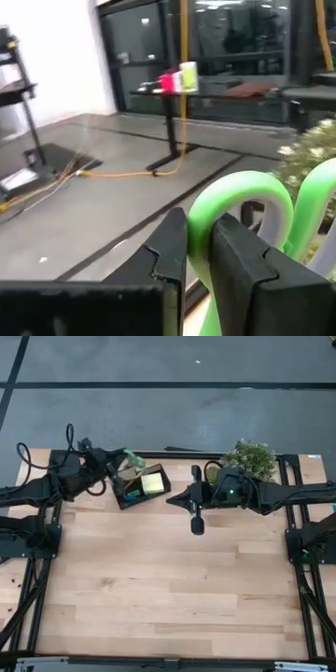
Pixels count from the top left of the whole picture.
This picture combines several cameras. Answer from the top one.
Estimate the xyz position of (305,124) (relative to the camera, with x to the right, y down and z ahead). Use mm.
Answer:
(480, -151, 1051)

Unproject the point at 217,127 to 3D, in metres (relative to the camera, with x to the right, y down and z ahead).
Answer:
(0.631, -0.522, 3.901)

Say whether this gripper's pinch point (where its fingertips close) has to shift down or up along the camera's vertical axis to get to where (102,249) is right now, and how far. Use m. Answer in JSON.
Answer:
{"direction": "down", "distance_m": 0.495}

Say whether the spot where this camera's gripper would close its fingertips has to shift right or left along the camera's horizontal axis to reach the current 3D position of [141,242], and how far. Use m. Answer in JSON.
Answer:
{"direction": "left", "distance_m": 0.179}

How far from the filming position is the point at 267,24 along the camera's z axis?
327.4 centimetres

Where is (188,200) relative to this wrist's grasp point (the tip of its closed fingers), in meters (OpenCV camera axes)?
(0.151, 0.234, 2.209)

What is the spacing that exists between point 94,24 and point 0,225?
3351mm

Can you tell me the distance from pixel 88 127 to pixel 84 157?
1.35m

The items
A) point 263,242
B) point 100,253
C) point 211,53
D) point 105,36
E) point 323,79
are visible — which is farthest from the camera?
point 105,36

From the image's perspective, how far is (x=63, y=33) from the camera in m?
4.25

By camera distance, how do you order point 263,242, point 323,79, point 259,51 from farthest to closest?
point 259,51 > point 323,79 > point 263,242

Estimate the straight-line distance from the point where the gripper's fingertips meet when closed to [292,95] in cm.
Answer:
101.3

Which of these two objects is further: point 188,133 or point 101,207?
point 188,133

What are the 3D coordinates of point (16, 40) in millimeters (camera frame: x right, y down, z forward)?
(-1220, -1025, 2427)

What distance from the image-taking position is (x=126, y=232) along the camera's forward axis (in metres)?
2.04

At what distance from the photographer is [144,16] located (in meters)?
4.05

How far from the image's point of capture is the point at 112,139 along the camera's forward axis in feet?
13.04

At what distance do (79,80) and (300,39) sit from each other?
13.417 ft

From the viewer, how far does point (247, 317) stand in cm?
6.1

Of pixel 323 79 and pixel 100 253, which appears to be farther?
pixel 100 253

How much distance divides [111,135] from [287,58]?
2365 millimetres

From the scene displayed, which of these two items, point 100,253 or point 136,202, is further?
point 136,202

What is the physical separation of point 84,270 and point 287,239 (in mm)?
1804

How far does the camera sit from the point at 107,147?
3715mm

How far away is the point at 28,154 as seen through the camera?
3.26 metres

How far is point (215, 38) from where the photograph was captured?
368.5cm

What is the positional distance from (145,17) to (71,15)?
1091 millimetres
